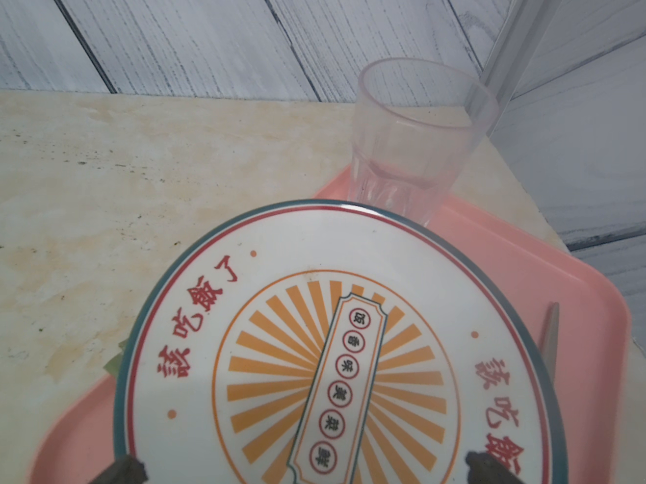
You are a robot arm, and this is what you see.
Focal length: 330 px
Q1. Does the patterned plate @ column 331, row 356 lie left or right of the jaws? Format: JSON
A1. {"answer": "right"}

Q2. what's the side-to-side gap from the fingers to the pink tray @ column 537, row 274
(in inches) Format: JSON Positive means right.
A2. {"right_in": 6.6}

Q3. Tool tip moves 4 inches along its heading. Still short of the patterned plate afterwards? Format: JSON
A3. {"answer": false}

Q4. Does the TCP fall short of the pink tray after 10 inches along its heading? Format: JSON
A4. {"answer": false}

